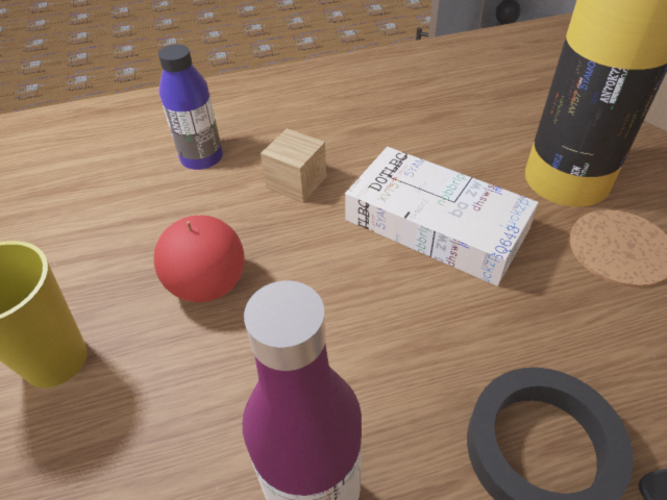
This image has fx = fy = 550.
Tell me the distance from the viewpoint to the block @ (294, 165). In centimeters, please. approximately 54.4 cm
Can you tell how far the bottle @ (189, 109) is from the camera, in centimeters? approximately 55.8 cm
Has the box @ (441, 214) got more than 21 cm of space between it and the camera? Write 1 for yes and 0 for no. 1
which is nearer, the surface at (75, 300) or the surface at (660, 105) the surface at (75, 300)
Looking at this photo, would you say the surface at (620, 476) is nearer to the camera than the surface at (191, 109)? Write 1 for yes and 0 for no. 1
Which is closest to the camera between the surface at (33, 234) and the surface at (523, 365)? the surface at (523, 365)
